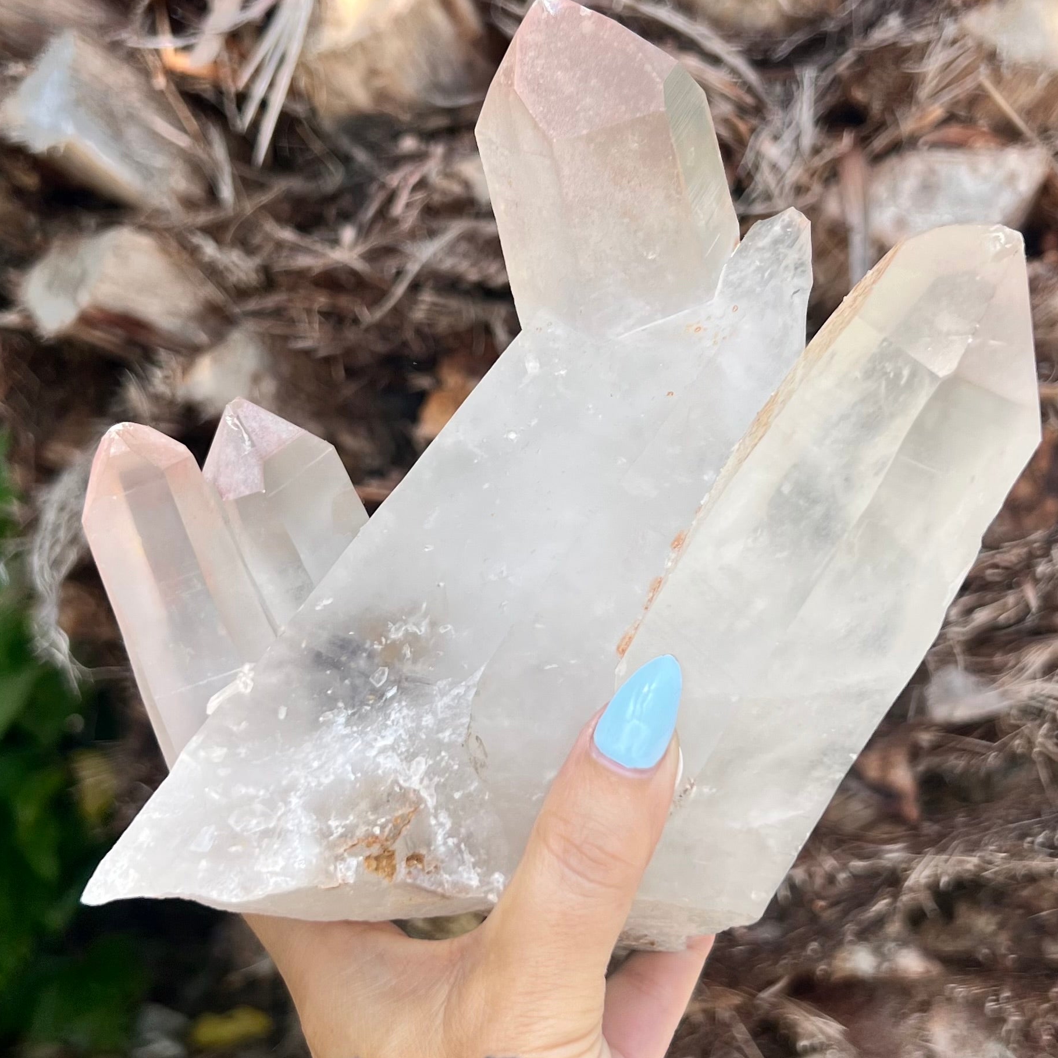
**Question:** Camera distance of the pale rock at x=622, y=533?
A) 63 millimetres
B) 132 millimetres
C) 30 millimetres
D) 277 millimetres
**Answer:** D

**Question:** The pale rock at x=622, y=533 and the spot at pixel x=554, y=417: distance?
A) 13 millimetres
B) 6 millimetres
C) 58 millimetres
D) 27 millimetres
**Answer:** D

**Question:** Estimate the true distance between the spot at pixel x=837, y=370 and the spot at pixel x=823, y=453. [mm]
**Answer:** 15 millimetres

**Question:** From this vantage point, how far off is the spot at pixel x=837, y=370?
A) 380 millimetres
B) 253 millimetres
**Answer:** B

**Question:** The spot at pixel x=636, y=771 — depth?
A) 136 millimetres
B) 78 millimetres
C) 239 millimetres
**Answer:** C

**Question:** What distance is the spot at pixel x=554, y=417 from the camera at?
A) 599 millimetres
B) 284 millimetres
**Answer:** B

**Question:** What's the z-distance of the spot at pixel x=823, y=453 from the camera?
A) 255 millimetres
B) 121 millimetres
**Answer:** A

